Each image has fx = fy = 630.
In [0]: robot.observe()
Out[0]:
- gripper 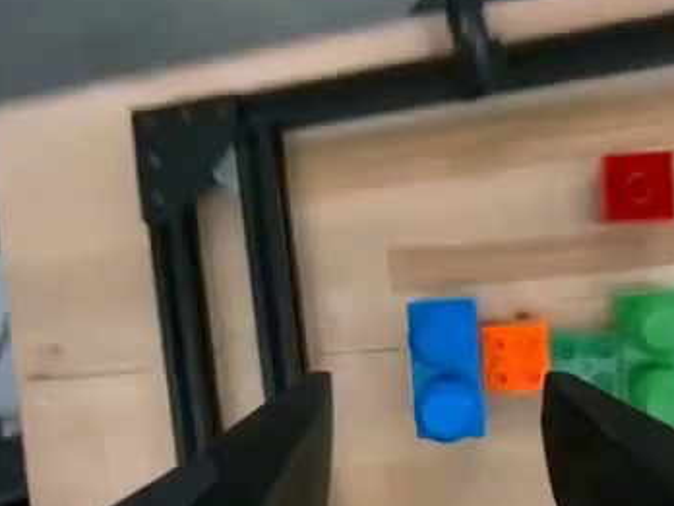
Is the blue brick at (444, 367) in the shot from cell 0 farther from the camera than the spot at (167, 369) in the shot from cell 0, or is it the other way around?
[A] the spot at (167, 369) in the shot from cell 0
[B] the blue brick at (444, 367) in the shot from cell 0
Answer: [A]
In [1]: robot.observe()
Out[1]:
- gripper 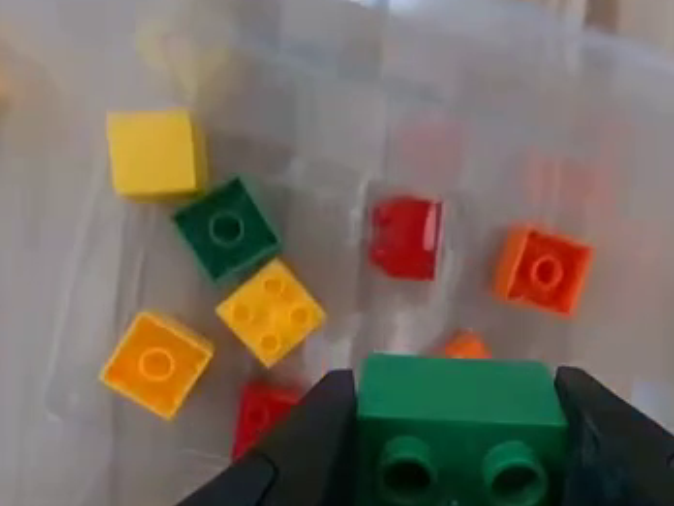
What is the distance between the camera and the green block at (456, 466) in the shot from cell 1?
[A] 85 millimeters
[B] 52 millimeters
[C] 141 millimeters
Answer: [A]
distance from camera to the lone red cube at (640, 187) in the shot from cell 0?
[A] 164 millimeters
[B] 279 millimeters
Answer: [B]
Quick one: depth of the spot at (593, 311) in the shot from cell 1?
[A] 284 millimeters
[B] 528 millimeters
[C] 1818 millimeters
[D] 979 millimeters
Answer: [A]
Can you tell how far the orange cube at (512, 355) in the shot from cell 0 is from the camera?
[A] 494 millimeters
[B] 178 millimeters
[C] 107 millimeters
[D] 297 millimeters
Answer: [D]
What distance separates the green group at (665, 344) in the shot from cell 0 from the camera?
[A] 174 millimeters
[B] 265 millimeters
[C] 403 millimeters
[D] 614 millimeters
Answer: [B]
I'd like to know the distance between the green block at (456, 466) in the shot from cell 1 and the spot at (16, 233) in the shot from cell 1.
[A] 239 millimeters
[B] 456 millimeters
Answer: [A]
